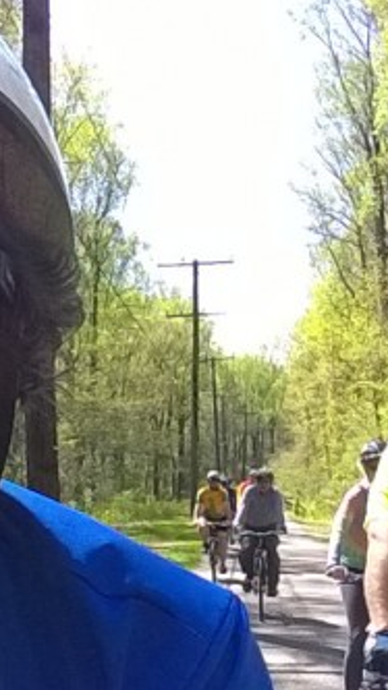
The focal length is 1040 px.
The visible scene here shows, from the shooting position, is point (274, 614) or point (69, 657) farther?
point (274, 614)

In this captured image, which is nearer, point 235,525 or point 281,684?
point 281,684

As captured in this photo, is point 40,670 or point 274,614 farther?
point 274,614

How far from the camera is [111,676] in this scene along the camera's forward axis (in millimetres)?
1156

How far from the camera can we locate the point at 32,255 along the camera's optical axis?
1658mm

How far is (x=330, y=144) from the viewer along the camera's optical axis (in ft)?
102

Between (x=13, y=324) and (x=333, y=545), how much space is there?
6650 mm

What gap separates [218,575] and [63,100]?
1524cm

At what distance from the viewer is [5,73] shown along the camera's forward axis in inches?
62.8

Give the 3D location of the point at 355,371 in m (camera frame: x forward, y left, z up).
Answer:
(30.39, -4.64, -0.81)

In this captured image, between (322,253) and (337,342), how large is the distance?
3.38m

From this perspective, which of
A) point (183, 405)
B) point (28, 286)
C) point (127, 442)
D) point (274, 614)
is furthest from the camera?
point (183, 405)

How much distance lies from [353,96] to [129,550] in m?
29.7

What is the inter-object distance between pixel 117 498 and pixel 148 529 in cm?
1006

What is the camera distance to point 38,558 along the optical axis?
135 centimetres

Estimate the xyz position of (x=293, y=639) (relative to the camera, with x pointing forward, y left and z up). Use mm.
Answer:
(11051, -1089, -3187)

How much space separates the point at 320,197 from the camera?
32.1 metres

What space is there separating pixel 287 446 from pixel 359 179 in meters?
34.3

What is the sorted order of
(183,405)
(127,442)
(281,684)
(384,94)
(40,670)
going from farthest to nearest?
1. (183,405)
2. (127,442)
3. (384,94)
4. (281,684)
5. (40,670)

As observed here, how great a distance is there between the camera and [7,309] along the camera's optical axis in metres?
1.44

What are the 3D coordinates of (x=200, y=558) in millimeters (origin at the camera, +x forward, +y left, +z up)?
(21163, -139, -4400)

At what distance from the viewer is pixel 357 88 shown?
97.5ft

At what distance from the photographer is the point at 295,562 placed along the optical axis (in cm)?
2289
